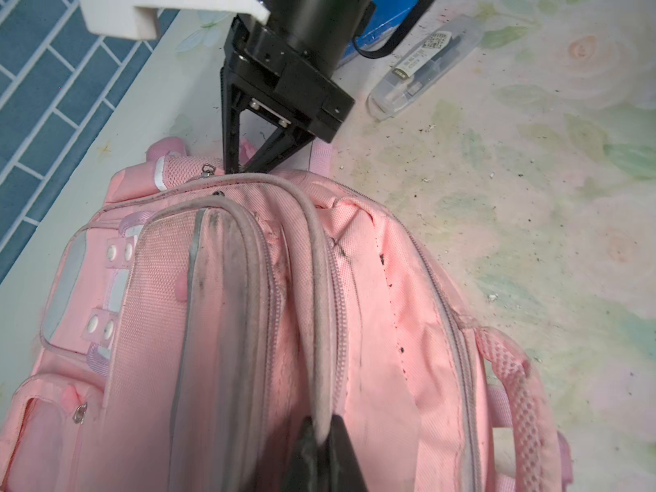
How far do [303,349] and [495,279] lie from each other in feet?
0.677

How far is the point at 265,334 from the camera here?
0.100 metres

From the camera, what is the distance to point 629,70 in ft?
0.920

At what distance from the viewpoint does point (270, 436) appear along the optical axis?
8.9 centimetres

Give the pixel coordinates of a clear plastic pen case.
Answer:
(423, 64)

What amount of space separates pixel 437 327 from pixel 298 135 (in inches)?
5.71

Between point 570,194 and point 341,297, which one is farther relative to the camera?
point 570,194

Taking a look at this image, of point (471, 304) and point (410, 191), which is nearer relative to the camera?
point (471, 304)

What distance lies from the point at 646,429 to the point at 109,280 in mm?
418

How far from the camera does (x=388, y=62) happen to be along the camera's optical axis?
0.355 m

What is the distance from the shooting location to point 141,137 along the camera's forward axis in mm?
421

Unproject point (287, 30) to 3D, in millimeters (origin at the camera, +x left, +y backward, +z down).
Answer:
(21, -152, -104)

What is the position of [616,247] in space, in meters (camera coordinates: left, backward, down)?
(-0.231, -0.227, 0.002)

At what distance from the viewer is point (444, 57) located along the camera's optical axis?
322 mm

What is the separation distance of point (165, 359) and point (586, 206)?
0.338 m

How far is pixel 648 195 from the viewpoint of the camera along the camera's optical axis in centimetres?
23.6

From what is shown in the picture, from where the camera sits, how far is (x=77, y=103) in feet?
1.453

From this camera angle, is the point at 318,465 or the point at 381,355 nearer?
the point at 318,465
